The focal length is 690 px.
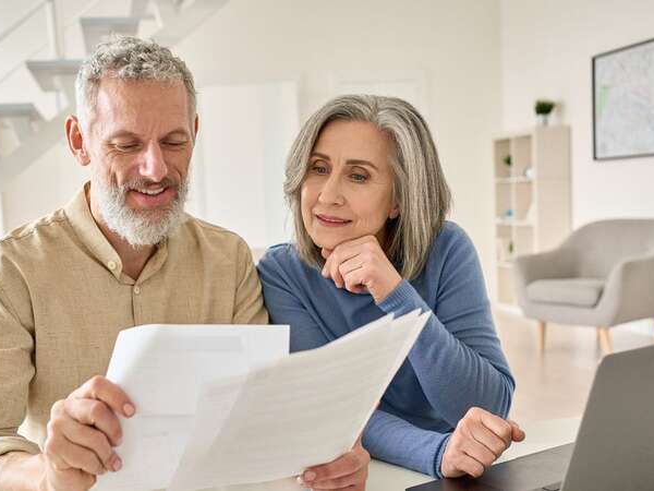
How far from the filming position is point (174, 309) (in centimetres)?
139

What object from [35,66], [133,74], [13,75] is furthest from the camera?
[13,75]

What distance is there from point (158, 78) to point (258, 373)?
75 centimetres

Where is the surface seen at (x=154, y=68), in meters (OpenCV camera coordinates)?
(-0.31, -0.32, 1.23)

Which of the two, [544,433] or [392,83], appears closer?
[544,433]

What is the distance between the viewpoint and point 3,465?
3.27 ft

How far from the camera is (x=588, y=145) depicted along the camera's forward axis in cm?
584

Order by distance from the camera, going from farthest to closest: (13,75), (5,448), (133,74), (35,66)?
(13,75) > (35,66) > (133,74) > (5,448)

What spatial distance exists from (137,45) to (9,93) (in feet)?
17.3

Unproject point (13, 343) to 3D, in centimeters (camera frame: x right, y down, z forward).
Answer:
(-56, 17, 120)

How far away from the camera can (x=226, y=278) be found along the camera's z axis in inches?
56.7

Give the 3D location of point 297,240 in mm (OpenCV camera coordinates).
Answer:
(-66, -11, 1498)

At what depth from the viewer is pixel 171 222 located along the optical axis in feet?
4.35

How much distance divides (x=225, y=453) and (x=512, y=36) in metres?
6.82

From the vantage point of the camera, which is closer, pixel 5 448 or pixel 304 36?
pixel 5 448

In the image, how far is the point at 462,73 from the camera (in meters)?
6.99

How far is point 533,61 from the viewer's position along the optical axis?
21.4ft

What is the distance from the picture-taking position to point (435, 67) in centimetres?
694

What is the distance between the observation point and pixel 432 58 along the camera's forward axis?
22.7 ft

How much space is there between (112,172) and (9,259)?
25 centimetres

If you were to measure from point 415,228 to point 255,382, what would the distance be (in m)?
0.83

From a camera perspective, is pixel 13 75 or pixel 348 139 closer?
pixel 348 139

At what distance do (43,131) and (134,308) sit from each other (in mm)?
3040
